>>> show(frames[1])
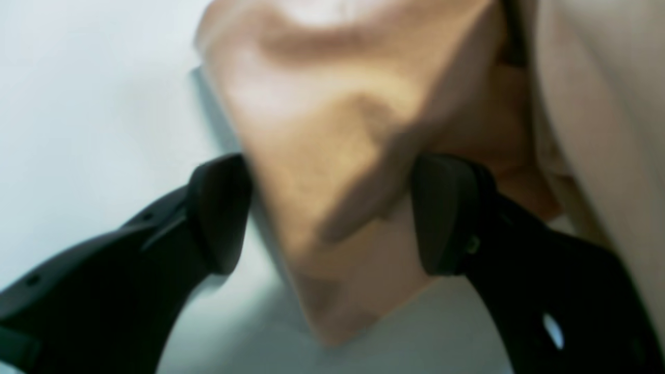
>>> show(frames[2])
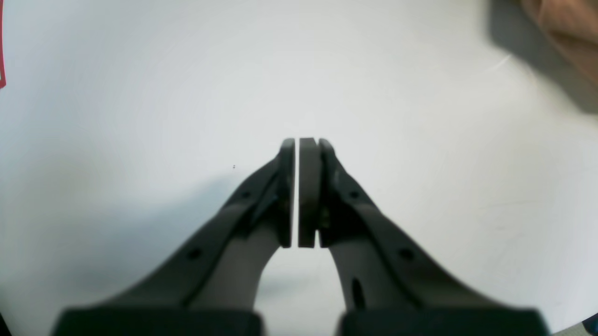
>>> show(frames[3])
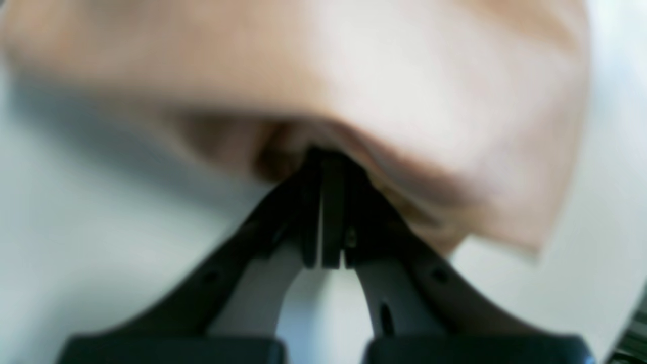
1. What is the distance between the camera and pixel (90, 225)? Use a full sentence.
The distance between the lens and pixel (90, 225) is 9.0 cm.
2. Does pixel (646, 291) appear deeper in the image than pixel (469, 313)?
yes
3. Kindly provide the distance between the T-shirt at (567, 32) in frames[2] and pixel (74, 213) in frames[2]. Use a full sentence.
distance from the T-shirt at (567, 32) in frames[2] to pixel (74, 213) in frames[2] is roughly 44.0 cm
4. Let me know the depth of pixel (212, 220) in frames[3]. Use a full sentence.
The range from the camera to pixel (212, 220) in frames[3] is 9.8 cm.
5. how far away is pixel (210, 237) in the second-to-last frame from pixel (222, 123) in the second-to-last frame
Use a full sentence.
The straight-line distance between pixel (222, 123) in the second-to-last frame and pixel (210, 237) in the second-to-last frame is 16.1 cm.
